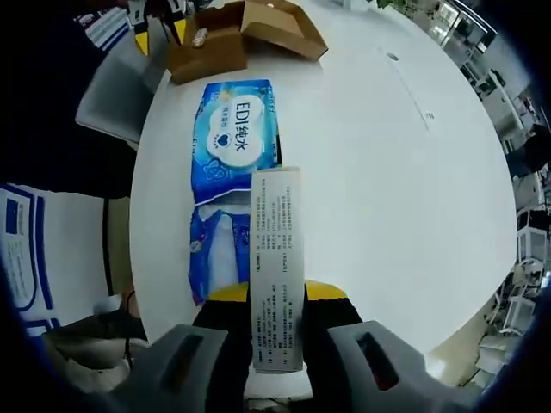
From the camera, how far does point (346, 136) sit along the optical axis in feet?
0.80

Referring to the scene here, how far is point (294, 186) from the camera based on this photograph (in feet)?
0.33

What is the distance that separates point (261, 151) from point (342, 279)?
188mm

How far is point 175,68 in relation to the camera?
0.769 ft

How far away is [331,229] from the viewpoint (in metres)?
0.22

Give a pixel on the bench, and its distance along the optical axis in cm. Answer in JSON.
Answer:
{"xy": [386, 172], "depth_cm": 23.2}

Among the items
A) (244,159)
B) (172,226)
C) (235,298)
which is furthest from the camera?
(172,226)

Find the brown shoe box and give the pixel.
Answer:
(233, 38)

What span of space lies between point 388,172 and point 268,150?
18.1 centimetres

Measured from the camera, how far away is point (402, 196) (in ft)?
0.73

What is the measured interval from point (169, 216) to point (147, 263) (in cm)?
8.8

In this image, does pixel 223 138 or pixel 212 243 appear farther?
pixel 223 138

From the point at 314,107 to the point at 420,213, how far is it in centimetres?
23.9

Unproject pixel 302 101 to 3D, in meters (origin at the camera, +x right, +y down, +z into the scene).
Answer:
(0.043, -0.165, 0.259)

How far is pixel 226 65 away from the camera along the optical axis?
0.27 meters

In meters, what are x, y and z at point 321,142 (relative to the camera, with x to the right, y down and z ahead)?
(0.065, -0.088, 0.244)

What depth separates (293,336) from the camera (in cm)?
7.3

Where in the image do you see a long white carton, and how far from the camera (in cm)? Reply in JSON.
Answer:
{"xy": [276, 267], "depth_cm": 8.7}

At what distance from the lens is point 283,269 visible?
0.09m

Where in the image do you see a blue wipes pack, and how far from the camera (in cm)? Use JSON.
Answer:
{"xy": [235, 138], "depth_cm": 20.9}

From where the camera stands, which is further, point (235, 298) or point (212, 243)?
point (212, 243)
